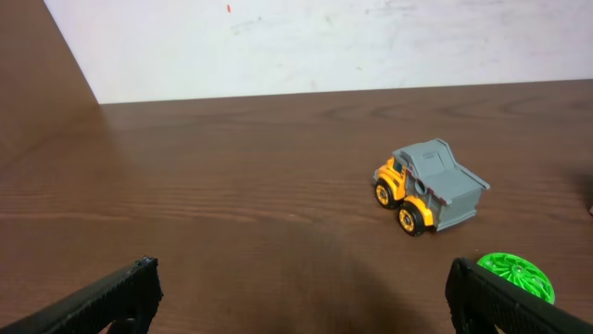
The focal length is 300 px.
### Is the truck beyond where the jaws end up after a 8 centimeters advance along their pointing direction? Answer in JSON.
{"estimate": true}

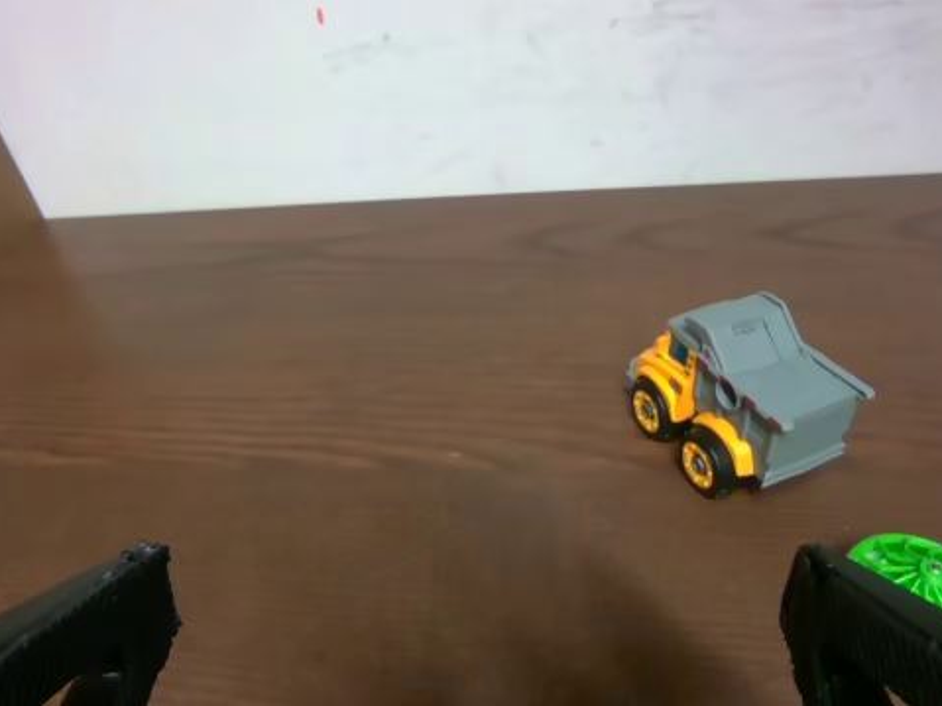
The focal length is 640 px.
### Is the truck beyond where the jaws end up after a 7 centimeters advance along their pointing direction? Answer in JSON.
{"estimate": true}

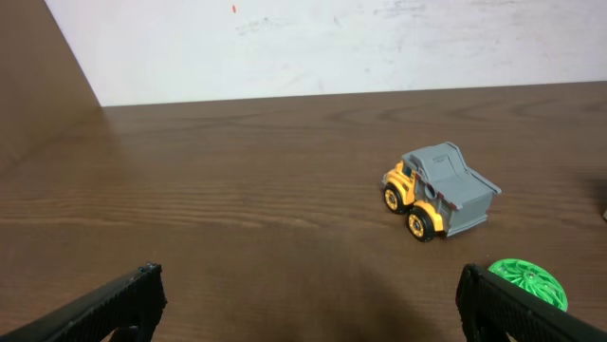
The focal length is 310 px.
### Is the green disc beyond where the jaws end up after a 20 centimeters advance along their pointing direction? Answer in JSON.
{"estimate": false}

